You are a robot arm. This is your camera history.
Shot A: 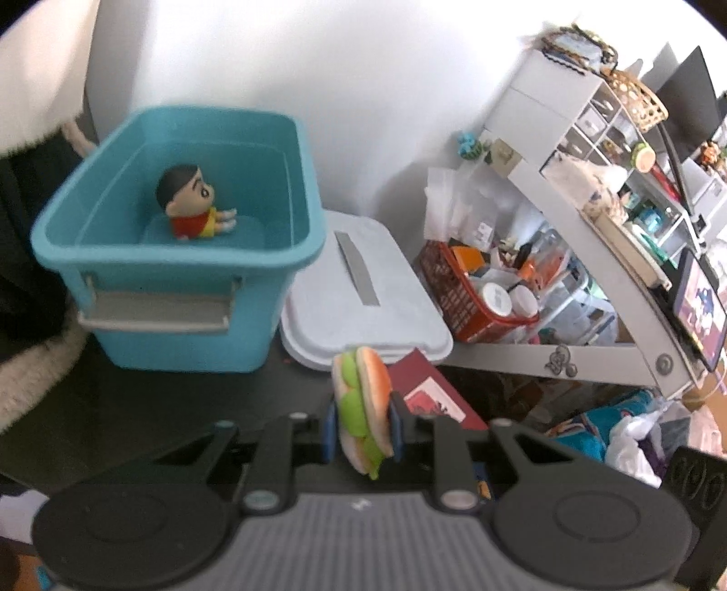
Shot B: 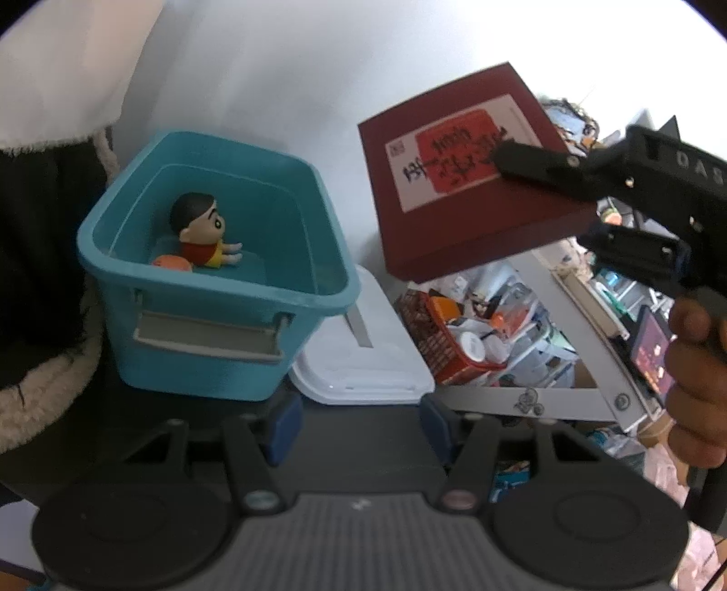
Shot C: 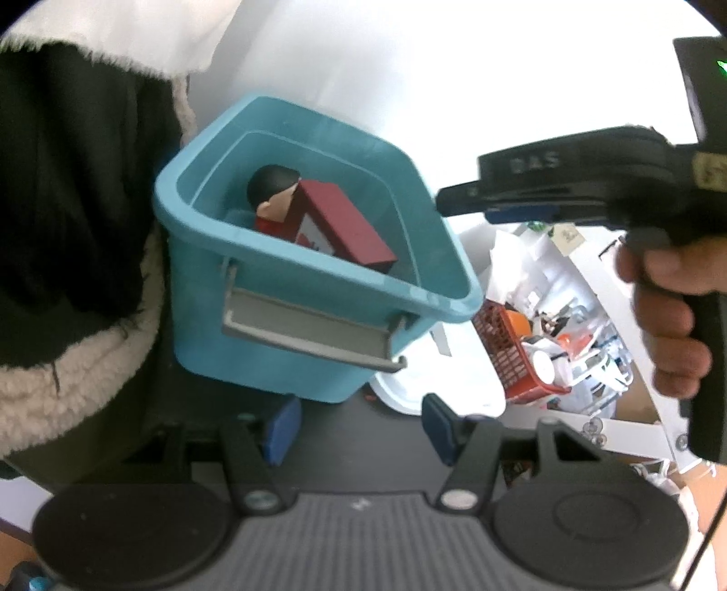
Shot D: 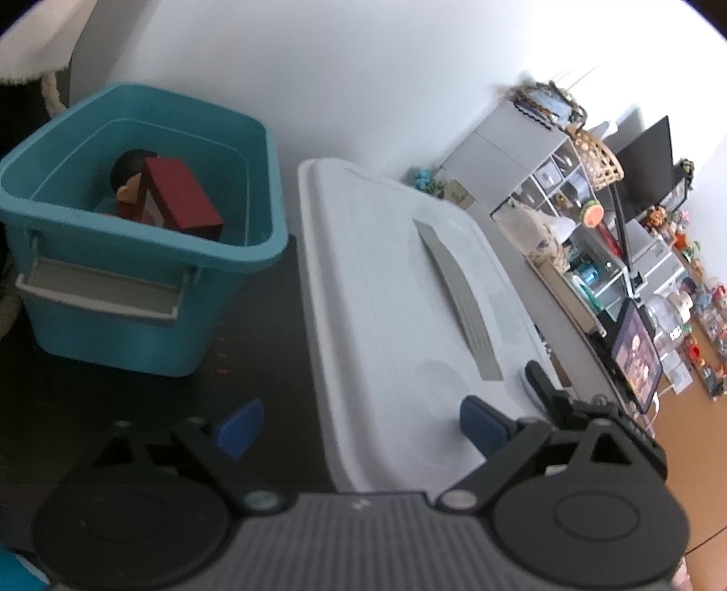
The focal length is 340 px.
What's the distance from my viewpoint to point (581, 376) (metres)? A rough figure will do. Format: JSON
{"answer_m": 0.31}
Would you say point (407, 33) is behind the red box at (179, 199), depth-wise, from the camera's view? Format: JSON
{"answer": true}
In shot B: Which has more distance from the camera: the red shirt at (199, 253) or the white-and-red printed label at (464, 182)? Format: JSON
{"answer": "red shirt"}
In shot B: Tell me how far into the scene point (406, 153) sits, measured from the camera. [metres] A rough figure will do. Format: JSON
{"answer_m": 0.17}
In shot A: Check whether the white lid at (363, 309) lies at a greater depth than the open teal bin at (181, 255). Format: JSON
{"answer": true}
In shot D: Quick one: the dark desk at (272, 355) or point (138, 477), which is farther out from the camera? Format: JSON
{"answer": "dark desk at (272, 355)"}
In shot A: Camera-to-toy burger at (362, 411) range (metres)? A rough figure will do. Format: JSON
{"answer_m": 0.13}
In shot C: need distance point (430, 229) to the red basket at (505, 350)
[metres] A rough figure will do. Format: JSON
{"answer_m": 0.29}
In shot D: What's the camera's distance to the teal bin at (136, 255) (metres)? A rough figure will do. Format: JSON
{"answer_m": 0.14}
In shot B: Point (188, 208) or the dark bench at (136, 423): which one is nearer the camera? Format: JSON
{"answer": "dark bench at (136, 423)"}
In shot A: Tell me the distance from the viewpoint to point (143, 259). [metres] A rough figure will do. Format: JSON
{"answer_m": 0.15}
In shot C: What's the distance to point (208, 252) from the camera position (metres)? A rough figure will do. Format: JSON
{"answer_m": 0.15}
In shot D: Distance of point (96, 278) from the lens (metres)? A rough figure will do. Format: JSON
{"answer_m": 0.13}
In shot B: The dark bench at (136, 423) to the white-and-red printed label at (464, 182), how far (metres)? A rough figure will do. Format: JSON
{"answer_m": 0.29}
